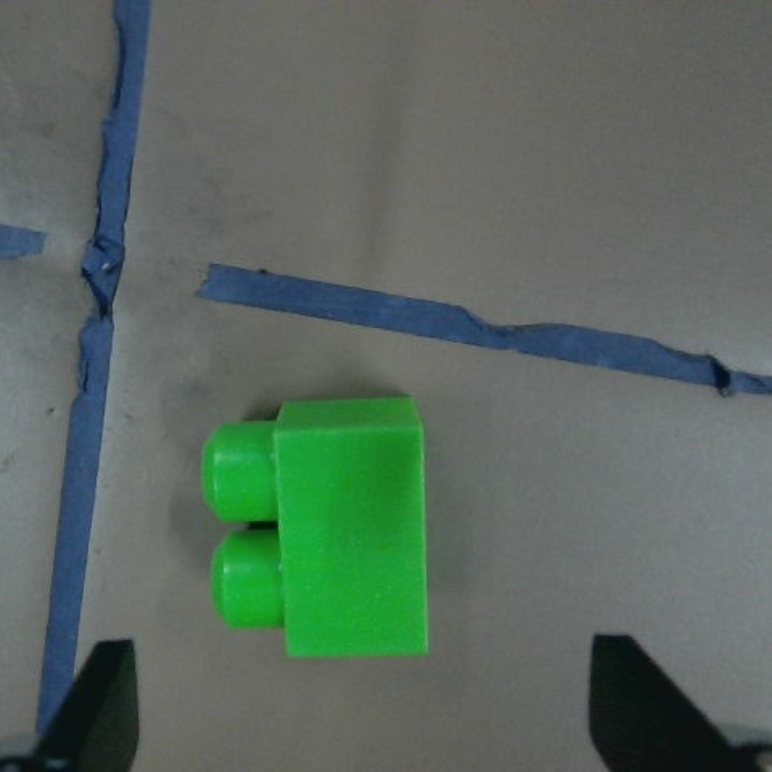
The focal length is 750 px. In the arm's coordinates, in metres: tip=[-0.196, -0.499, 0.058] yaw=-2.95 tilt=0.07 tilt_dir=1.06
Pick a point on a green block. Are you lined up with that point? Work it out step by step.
Green block: at (330, 574)
Spot straight below the gripper: (355, 588)
Error right in the image ~ -0.006 m
Error up in the image ~ 0.003 m
Image right, in the arm's axes = (cos(yaw), sin(yaw)) = (cos(-2.95), sin(-2.95)) = (-0.982, -0.190)
Image up, in the arm's axes = (-sin(yaw), cos(yaw)) = (0.190, -0.982)
Move = error right * image right + error up * image up = -0.006 * (-0.982, -0.190) + 0.003 * (0.190, -0.982) = (0.006, -0.002) m
Goal = tip + move = (-0.196, -0.499) + (0.006, -0.002) = (-0.190, -0.501) m
Length of the move = sqrt(0.006**2 + (-0.002)**2) = 0.006 m
Lined up (within 0.02 m)? 0.006 < 0.02, so yes
